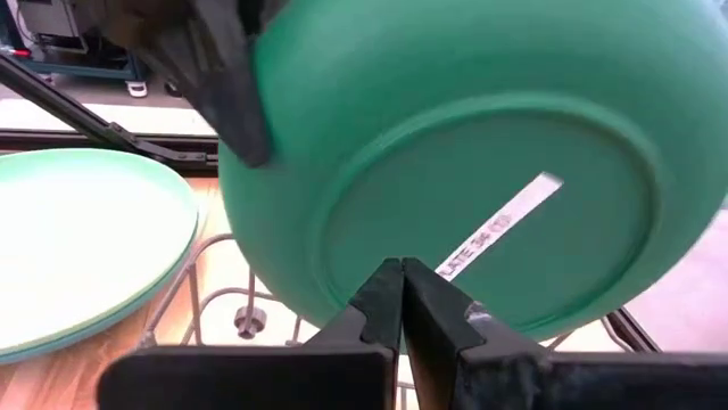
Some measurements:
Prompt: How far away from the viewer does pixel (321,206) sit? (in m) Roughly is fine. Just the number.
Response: 0.14

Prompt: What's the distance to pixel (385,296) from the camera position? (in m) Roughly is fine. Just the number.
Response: 0.08

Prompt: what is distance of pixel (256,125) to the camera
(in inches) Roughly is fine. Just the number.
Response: 5

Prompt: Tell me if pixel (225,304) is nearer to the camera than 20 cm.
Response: no

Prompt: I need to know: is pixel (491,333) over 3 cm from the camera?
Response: yes

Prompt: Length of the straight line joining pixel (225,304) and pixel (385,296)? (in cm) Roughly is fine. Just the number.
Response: 30

